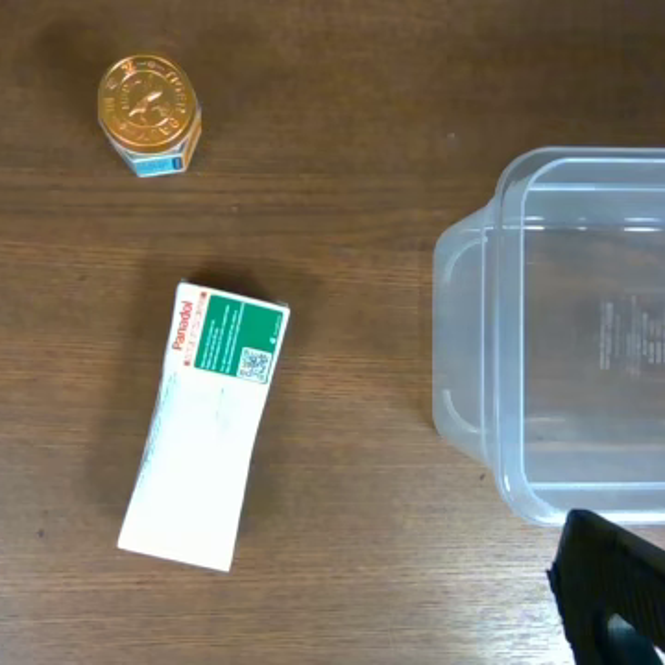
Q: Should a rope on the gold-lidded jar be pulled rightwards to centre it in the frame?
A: yes
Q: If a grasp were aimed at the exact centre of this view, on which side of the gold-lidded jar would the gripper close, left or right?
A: right
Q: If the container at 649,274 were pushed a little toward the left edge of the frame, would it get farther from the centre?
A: no
